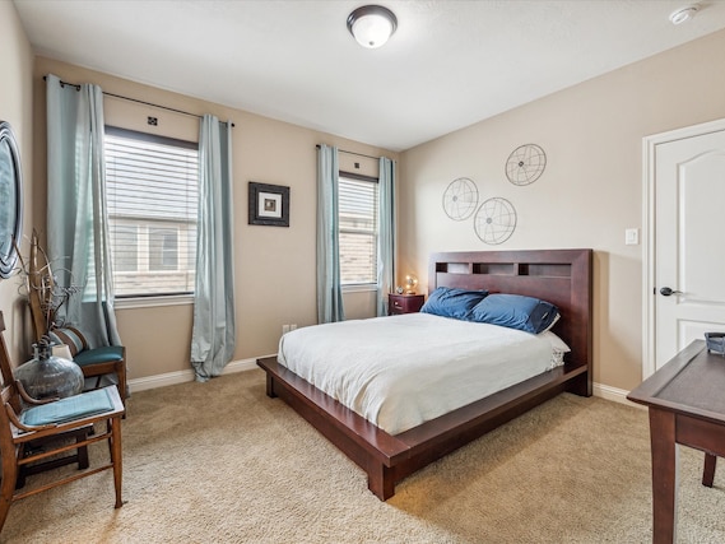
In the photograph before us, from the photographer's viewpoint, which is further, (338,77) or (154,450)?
(338,77)

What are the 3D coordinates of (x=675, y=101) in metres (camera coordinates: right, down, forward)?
(2.32, -1.26, 2.53)

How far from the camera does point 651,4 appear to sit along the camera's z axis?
2.09 metres

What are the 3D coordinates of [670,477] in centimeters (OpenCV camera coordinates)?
(94, 63, 105)

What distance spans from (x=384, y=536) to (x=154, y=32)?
3.32m

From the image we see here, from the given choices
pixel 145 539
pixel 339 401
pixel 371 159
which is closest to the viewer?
pixel 145 539

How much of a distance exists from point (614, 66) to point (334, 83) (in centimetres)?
232

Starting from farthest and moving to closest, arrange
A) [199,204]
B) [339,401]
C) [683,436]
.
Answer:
[199,204] > [339,401] > [683,436]

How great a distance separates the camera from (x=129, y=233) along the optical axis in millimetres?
3086

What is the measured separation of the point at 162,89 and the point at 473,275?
357 centimetres

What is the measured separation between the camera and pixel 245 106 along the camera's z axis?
3.55 m

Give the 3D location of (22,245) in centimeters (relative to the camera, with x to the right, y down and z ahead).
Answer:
(-235, -19, 242)

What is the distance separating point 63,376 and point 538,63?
381 cm

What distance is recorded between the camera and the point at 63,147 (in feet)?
8.95

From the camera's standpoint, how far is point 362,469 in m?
1.92

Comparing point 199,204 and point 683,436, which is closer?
point 683,436

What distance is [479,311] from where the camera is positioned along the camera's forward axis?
324 cm

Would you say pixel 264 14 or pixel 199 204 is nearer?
pixel 264 14

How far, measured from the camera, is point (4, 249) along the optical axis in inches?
76.4

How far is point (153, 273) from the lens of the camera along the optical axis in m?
3.21

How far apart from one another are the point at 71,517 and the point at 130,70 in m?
3.15

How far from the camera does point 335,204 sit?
4231 mm

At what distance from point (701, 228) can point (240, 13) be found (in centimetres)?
347
